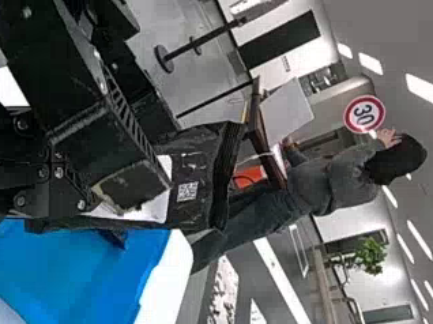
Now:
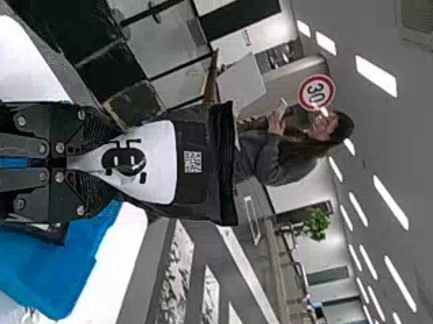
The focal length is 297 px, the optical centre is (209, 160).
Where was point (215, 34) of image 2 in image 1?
[254, 62]
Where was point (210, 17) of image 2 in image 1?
[248, 46]
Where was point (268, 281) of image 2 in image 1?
[319, 316]
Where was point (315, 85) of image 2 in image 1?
[362, 106]
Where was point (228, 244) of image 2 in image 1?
[273, 275]
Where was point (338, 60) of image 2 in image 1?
[385, 80]
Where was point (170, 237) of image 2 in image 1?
[215, 268]
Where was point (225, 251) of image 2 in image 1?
[271, 283]
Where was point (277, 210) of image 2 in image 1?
[325, 239]
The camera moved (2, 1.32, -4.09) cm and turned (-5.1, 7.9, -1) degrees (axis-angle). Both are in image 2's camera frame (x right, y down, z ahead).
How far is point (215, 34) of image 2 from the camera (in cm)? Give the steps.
Match in image 1: (254, 62)
Lens distortion: small
With the camera's turn undone = (254, 62) rotated by (5.1, -7.9, 1) degrees = (215, 34)
Shift in x = 215 - 215 = 0 px, too small to triangulate
Depth by eye ≈ 709.3 cm
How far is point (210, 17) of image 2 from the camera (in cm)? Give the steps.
Match in image 1: (248, 46)
Lens distortion: small
With the camera's turn undone = (248, 46) rotated by (5.1, -7.9, 1) degrees = (210, 16)
Shift in y = 16 - 17 = -1 px, too small to triangulate
Depth by eye ≈ 698.0 cm
